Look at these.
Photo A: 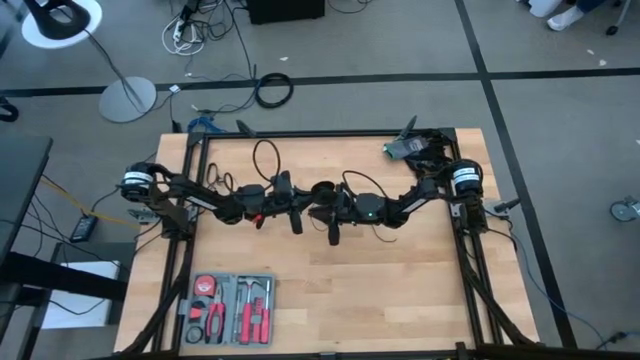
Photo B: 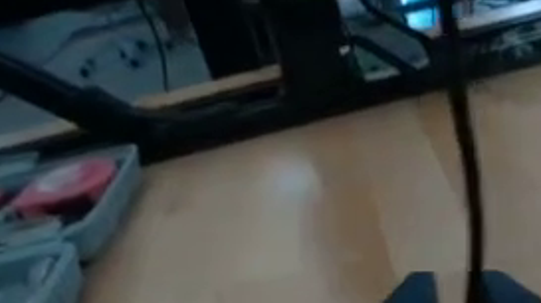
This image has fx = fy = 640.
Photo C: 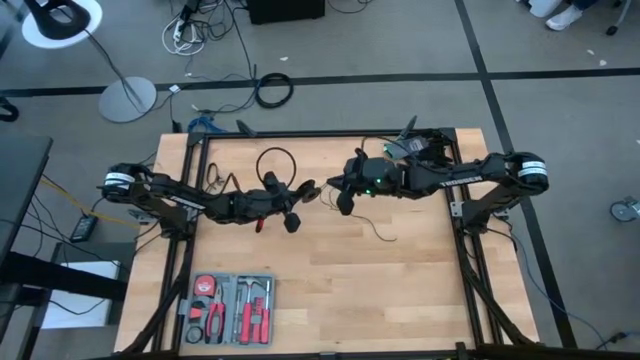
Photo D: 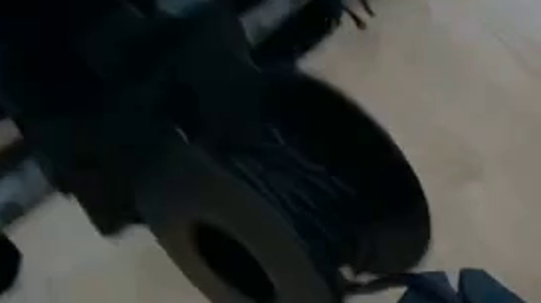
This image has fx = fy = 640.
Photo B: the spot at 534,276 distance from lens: 0.254 meters
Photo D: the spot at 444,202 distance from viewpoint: 0.348 meters
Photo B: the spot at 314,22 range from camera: 0.472 meters
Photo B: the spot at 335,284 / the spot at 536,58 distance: 0.263 meters
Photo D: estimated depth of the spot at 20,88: 0.202 meters
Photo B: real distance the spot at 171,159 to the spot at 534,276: 0.310 meters
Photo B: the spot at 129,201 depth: 0.454 meters
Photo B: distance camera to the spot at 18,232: 0.403 meters
